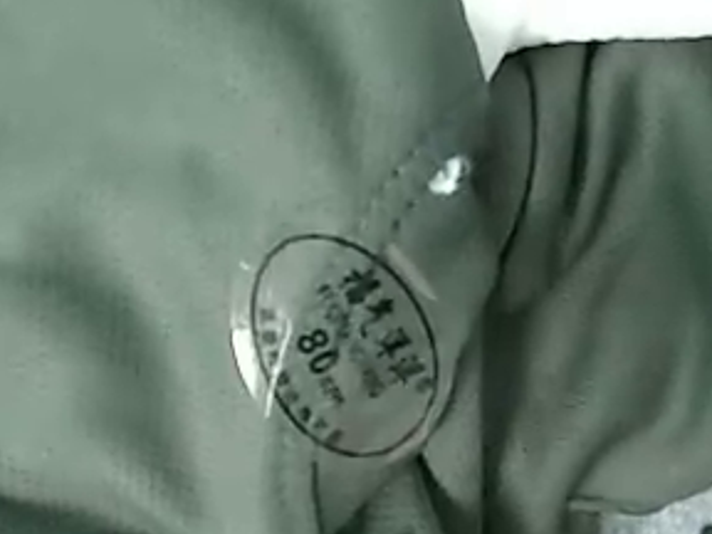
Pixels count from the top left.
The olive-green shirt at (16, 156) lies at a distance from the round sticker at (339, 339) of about 4.4 centimetres.
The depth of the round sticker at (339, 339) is 14.1 centimetres.
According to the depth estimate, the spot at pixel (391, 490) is 16.0 centimetres from the camera.
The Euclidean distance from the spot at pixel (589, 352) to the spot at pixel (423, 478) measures 3.3 centimetres.
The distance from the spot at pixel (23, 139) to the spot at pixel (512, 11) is 6.6 centimetres.
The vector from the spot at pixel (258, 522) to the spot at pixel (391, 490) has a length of 2.2 centimetres.
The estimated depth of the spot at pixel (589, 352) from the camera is 17.2 centimetres.
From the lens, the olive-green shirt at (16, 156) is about 14.3 centimetres away.
